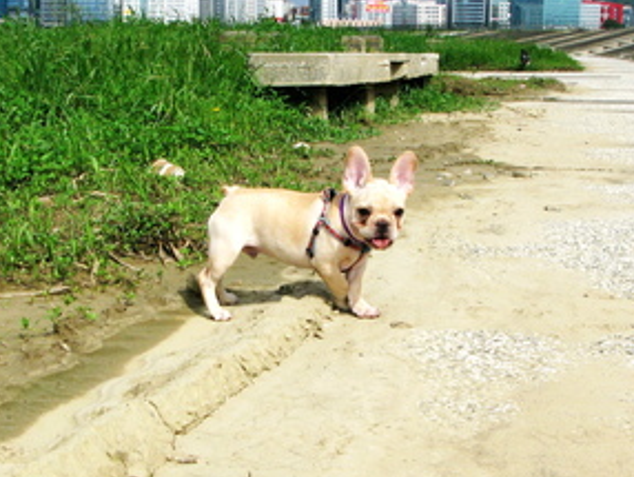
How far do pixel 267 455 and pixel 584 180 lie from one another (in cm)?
613

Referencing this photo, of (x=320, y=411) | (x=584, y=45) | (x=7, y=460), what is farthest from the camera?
(x=584, y=45)

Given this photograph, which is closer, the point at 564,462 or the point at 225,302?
the point at 564,462

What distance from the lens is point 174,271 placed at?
5.36m

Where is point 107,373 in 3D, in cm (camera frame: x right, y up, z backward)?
(-75, -48, -385)

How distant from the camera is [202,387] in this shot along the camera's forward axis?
12.0ft

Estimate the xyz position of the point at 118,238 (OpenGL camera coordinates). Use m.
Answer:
(-1.01, 0.00, -5.53)

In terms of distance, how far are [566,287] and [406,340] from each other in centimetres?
118

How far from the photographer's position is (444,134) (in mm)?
11974

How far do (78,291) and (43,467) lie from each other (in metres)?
2.07

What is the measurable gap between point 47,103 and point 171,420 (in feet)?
16.4

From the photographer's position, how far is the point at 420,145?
10.6m

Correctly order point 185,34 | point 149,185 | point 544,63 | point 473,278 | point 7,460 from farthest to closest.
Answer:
point 544,63, point 185,34, point 149,185, point 473,278, point 7,460

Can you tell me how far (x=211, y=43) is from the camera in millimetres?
11231

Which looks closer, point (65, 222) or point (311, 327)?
point (311, 327)

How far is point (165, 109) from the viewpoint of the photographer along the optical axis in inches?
324

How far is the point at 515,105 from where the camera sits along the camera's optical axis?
16.9 metres

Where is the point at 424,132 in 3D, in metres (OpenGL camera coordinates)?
(1.18, 1.17, -12.10)

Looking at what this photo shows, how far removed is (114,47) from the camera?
9618 mm

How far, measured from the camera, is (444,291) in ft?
17.0

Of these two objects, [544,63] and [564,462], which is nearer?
[564,462]

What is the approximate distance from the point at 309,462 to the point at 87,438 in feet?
2.16

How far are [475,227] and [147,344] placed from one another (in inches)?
118
